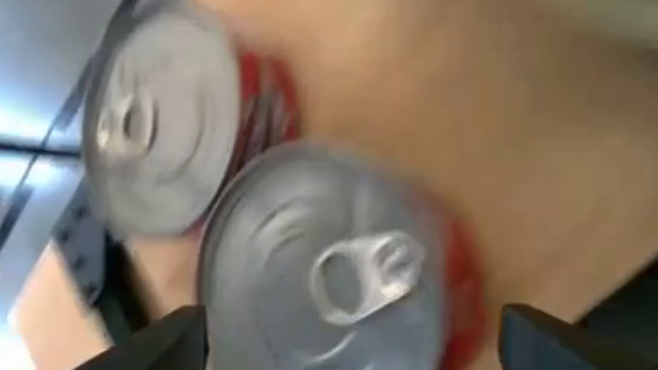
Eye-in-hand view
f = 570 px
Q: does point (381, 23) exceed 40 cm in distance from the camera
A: No.
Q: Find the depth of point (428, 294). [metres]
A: 0.148 m.
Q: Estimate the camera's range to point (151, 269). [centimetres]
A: 25.1 cm.
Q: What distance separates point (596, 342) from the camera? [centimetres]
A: 8.7 cm.
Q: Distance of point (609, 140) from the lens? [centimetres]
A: 15.1 cm.
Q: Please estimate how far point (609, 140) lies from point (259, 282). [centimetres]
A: 10.6 cm.
